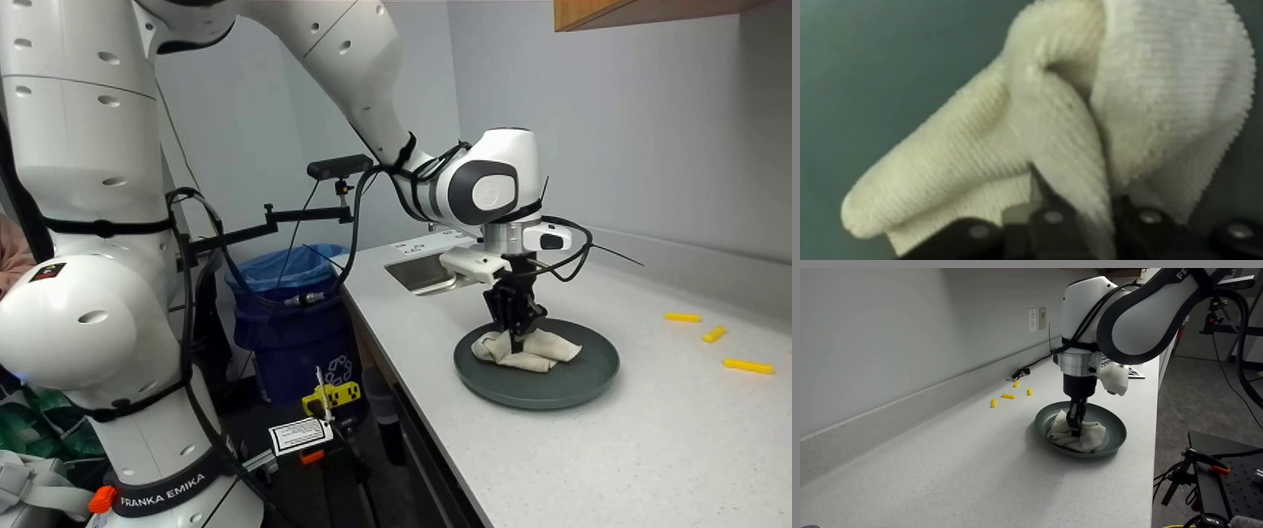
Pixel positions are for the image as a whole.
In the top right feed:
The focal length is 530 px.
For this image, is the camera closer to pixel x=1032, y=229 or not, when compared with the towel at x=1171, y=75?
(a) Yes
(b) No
a
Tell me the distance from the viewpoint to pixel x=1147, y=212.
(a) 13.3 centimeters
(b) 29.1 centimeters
a
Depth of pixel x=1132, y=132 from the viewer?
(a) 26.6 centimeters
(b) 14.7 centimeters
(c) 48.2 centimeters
b
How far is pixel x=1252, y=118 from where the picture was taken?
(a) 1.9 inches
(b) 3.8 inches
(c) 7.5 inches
c
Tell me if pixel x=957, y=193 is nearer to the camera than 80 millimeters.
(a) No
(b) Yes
a
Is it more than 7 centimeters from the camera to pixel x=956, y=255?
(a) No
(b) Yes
b
